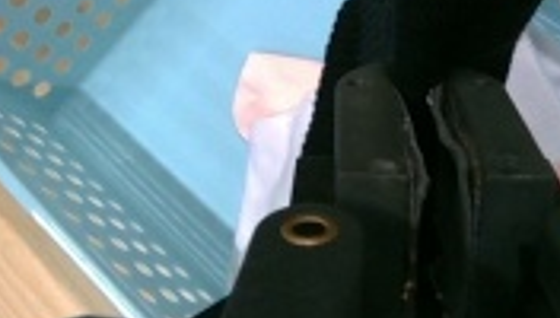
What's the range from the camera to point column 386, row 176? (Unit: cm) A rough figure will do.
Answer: 8
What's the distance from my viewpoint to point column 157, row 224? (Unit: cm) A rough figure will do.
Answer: 33
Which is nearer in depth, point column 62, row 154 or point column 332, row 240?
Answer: point column 332, row 240
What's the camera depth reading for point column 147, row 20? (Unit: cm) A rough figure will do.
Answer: 36
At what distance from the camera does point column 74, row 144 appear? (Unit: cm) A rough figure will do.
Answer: 35
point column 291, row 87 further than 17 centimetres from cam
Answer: Yes
